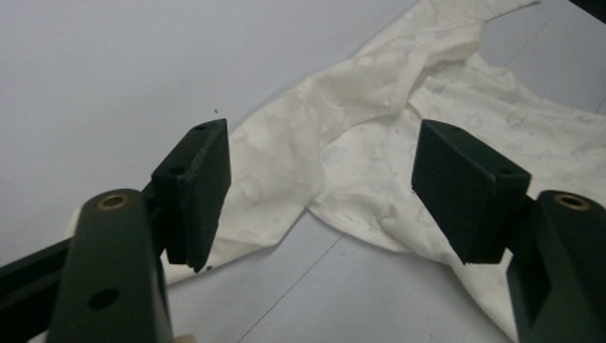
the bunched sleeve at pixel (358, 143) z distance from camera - 23.0 cm.
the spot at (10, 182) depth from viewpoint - 17.2 cm.
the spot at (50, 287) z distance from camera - 6.3 cm.
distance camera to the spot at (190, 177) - 7.6 cm.
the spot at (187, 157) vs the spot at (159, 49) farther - The spot at (159, 49).
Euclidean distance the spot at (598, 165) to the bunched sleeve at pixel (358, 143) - 22.4 cm.
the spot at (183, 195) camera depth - 7.6 cm.
